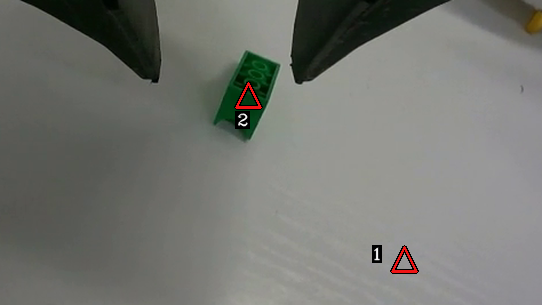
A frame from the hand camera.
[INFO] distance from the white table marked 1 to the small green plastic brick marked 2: 0.080 m
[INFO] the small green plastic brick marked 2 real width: 0.016 m
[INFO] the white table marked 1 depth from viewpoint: 0.158 m
